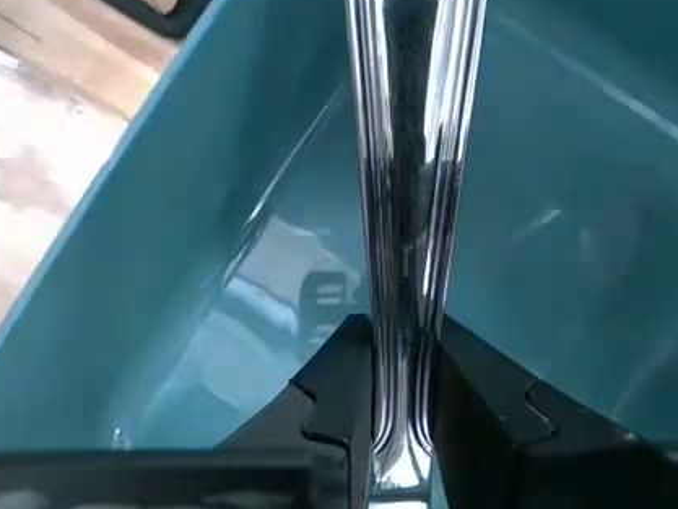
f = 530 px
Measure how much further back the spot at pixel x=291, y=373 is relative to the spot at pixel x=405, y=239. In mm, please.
Roughly 102mm farther from the camera.
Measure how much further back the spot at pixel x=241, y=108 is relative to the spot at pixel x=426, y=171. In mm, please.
Roughly 66mm farther from the camera.
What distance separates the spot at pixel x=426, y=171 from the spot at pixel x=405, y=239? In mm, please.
Somewhere around 12mm.
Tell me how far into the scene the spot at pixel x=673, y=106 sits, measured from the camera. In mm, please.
160mm, roughly.
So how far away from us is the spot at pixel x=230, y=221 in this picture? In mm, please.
184mm, roughly.
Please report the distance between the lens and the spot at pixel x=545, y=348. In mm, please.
It's about 175mm away.
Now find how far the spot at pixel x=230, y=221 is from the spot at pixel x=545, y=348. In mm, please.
My estimate is 116mm.
